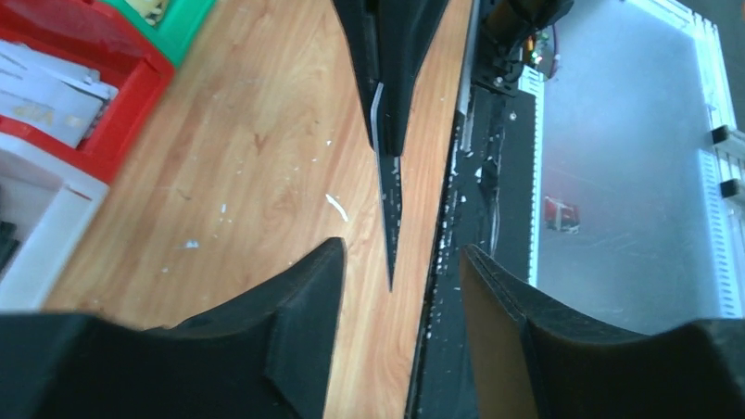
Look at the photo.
Should the TCP slide left or right to align with the green bin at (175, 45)?
a: right b: left
Answer: b
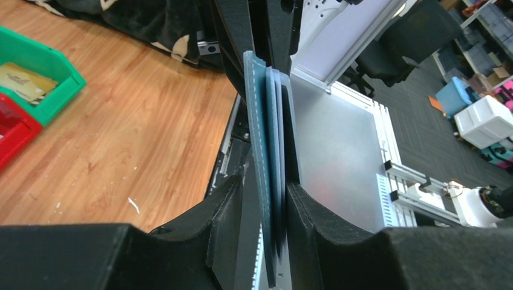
Should the TCP slide left or right to align with the red bin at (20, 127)?
a: left b: right
Answer: a
